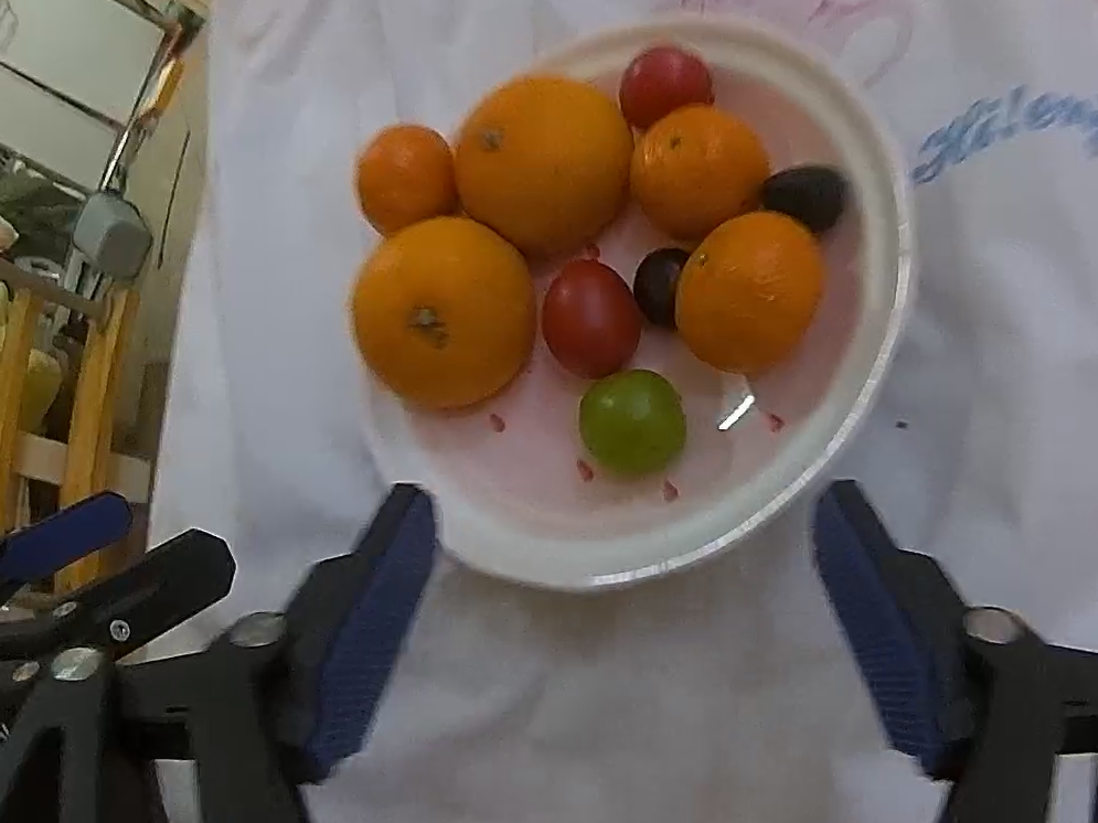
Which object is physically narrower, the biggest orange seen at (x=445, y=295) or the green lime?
The green lime.

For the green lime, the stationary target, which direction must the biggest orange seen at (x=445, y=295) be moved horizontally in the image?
Right.

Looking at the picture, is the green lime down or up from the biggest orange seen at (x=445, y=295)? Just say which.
Down.

